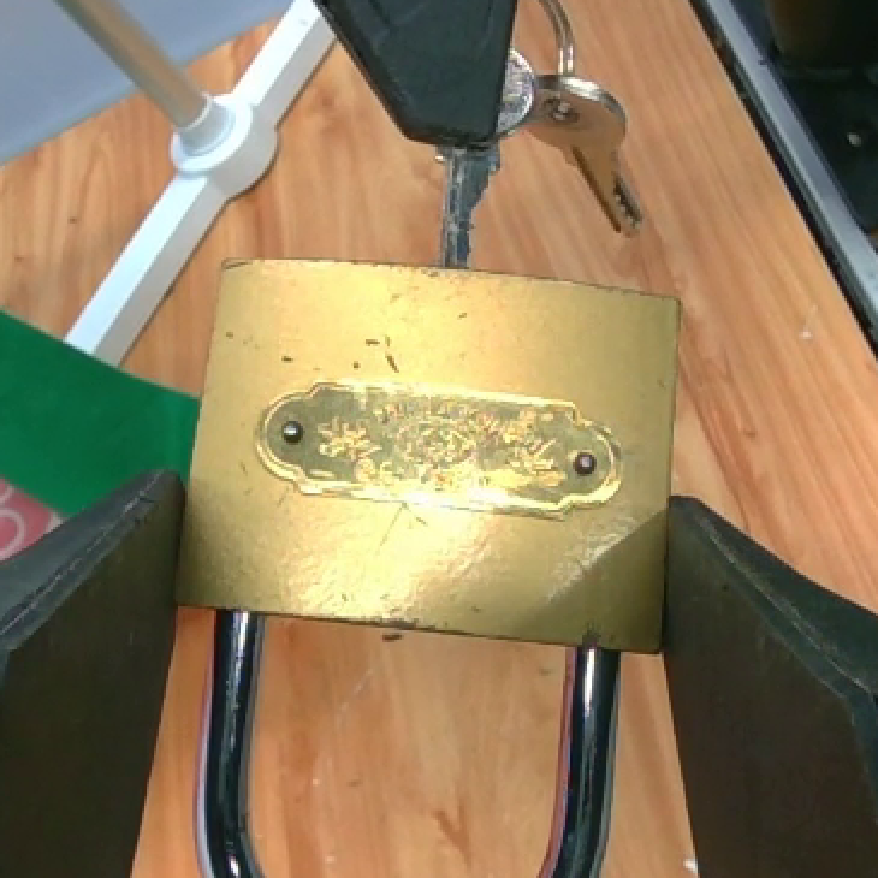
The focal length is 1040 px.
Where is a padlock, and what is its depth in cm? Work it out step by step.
Pixel: (434, 426)
Edges: (180, 598), (660, 625)
Span in the image = √((660 - 180)² + (625 - 598)²) = 481 px
Real span ≈ 6.4 cm
Depth = focal length · real span / span in the image = 1040 · 6.4 / 481 = 13.8 cm
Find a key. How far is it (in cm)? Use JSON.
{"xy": [576, 121], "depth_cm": 17.4}
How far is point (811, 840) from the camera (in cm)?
8.7
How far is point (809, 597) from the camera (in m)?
0.103
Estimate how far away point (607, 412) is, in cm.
14.0
